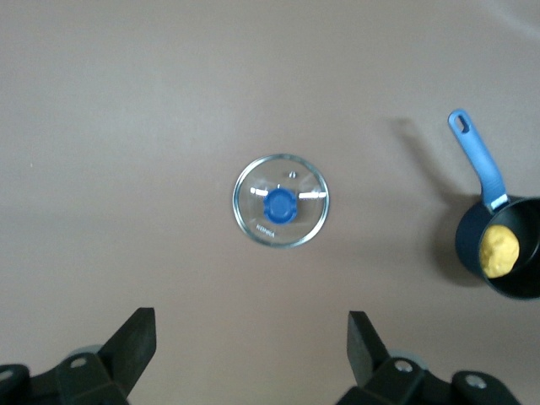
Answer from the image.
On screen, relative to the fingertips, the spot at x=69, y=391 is lower.
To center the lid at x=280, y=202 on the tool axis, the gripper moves 0.023m right and 0.036m up.
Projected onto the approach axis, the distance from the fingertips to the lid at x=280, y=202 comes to 0.379m.
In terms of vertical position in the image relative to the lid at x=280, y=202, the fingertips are further down.
